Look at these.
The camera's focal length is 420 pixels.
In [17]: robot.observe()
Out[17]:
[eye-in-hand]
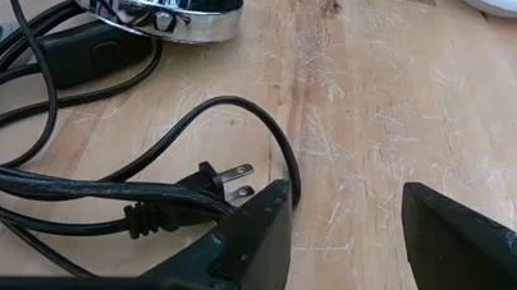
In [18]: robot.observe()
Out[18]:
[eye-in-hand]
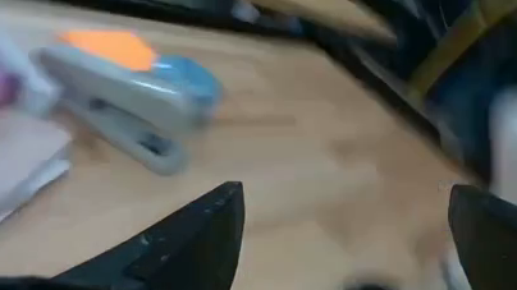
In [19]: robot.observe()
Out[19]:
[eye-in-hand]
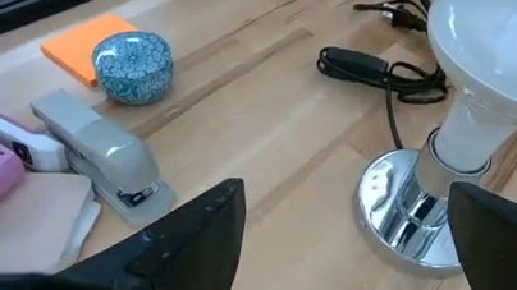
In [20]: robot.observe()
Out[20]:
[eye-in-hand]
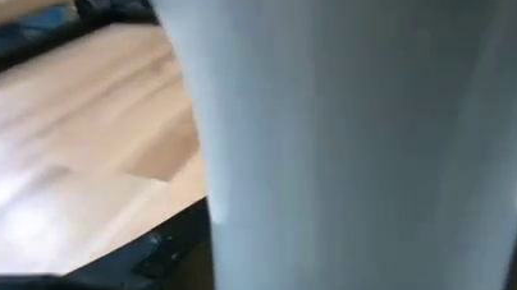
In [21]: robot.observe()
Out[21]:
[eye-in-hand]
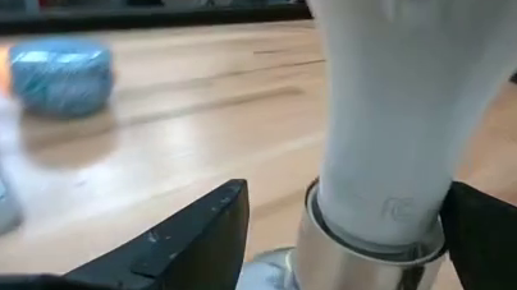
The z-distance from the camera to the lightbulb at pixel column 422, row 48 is sixty-seven millimetres.
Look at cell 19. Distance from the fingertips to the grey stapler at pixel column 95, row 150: one hundred ninety-four millimetres.
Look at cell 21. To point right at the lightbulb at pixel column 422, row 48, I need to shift ten millimetres to the right and forty-five millimetres up.
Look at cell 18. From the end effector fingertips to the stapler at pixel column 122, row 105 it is two hundred twenty-eight millimetres.
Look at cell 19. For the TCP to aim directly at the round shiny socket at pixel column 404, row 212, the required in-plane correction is sixty-four millimetres to the right and ninety-nine millimetres down.
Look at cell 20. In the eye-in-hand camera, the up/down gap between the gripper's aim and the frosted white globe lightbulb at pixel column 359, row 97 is forty millimetres up.
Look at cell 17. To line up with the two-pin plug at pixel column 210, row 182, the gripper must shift left.
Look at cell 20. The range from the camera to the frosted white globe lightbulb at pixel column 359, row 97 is fifty-four millimetres.
